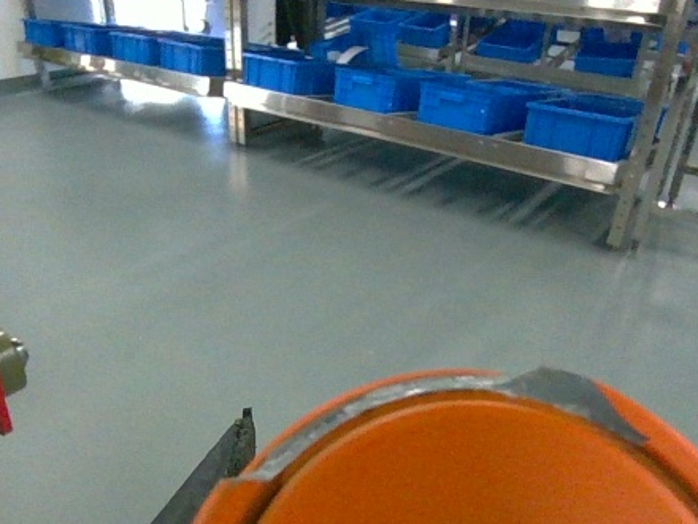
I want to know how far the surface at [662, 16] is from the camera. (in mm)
2119
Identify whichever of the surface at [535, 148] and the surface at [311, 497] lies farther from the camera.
surface at [535, 148]
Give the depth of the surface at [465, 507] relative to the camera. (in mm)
87
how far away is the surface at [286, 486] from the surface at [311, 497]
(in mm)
4
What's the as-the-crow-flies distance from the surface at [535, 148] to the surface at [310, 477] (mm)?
2453
